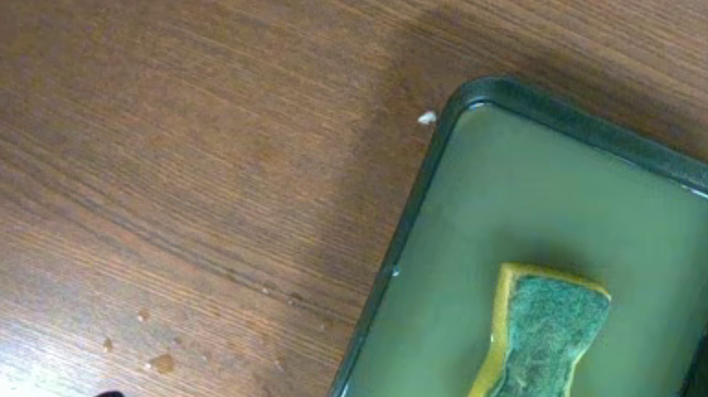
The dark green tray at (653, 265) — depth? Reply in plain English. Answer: The depth at the dark green tray at (653, 265) is 30.7 cm.
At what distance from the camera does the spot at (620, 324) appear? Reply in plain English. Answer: The z-distance from the camera to the spot at (620, 324) is 30.9 cm.
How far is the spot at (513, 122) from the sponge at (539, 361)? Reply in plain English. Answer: From the spot at (513, 122) to the sponge at (539, 361) it is 12.7 cm.
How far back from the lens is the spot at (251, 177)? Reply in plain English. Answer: The photo places the spot at (251, 177) at a depth of 33.8 cm.
